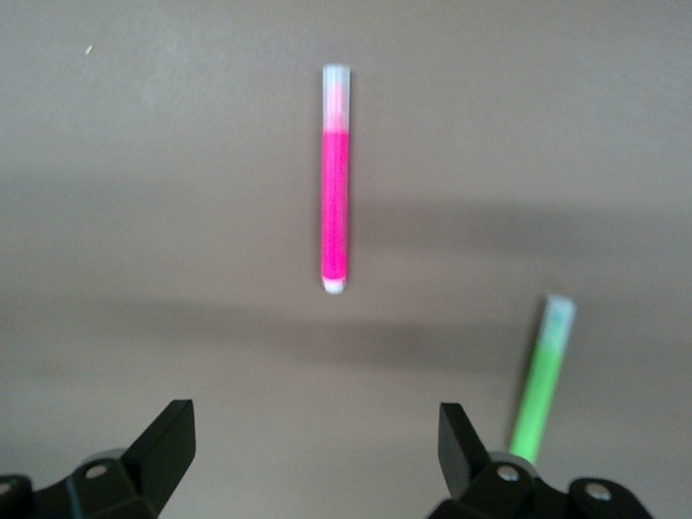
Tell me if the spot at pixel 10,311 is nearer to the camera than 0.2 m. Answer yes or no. No
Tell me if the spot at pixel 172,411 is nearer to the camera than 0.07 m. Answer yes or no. No
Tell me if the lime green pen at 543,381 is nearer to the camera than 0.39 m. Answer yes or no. Yes
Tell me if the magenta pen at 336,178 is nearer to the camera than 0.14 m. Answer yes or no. No
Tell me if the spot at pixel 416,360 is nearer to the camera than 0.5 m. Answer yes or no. Yes
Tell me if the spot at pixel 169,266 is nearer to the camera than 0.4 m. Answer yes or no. Yes
